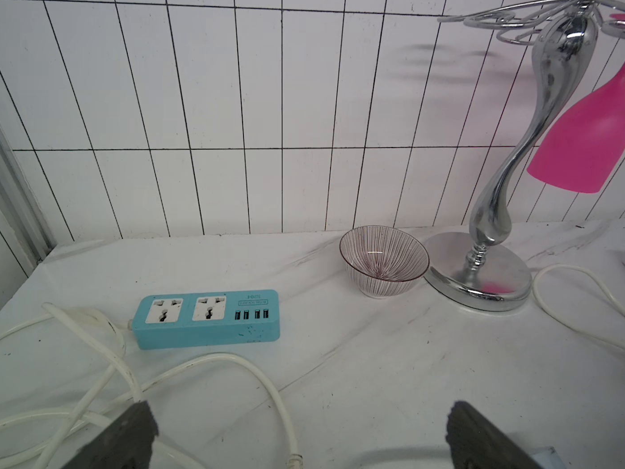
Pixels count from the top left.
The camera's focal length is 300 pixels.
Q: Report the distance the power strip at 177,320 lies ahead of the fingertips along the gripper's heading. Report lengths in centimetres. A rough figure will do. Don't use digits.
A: Nineteen centimetres.
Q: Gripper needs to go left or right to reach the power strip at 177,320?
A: Left.
